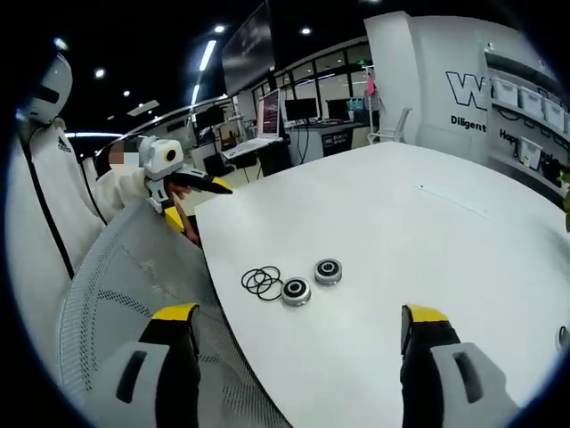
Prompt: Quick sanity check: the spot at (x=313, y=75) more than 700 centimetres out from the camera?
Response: Nope.

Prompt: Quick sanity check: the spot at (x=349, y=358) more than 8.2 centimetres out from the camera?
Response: Yep.

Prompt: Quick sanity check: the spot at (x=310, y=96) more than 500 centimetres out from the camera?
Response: Nope.

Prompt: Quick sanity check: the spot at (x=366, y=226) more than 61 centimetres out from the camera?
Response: Nope.

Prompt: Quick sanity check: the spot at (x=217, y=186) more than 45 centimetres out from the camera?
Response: Nope.

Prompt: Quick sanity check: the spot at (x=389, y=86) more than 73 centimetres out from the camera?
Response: Yep.

